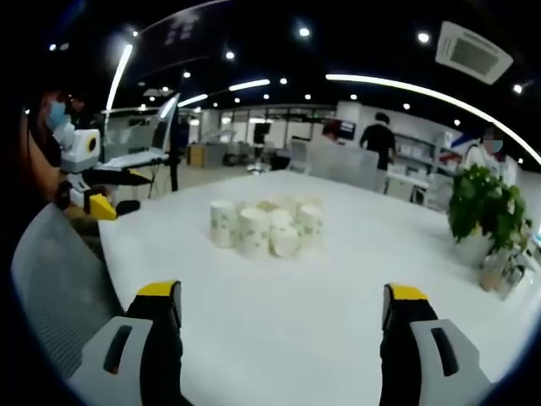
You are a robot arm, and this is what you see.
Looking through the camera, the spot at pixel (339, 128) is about 2756 mm away.
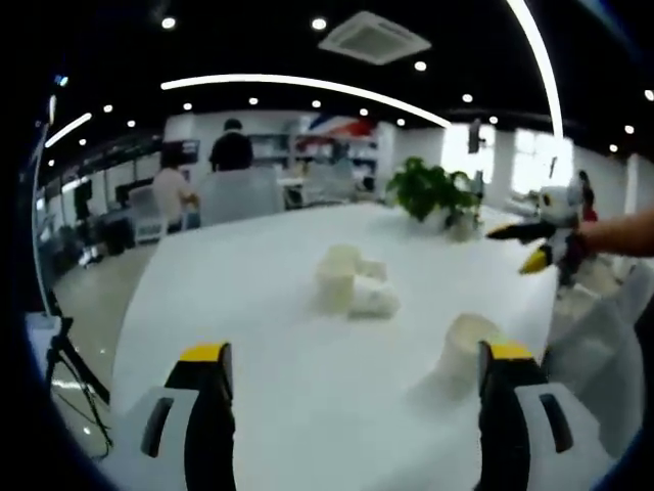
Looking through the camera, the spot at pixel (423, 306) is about 412 mm away.
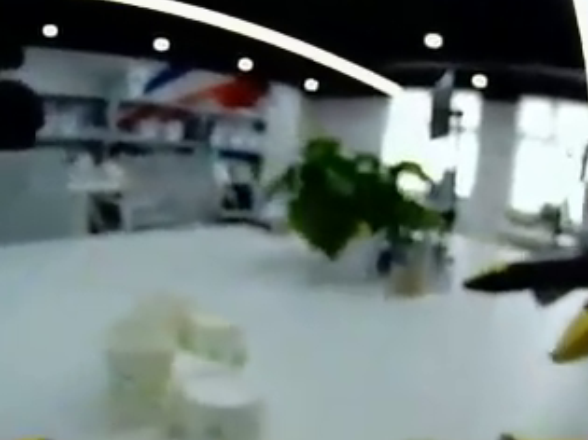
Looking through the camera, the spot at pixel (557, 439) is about 316 mm away.
